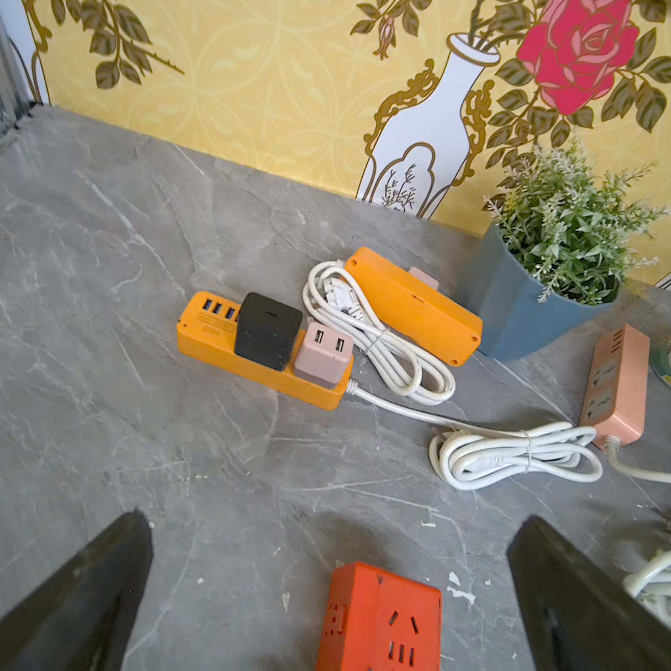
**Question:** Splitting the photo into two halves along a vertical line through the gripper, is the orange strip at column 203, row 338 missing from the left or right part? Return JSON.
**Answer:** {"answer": "right"}

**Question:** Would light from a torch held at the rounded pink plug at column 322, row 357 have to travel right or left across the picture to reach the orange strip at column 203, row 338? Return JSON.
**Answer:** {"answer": "left"}

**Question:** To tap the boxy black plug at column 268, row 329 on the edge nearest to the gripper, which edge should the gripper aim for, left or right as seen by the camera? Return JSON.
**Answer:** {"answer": "right"}

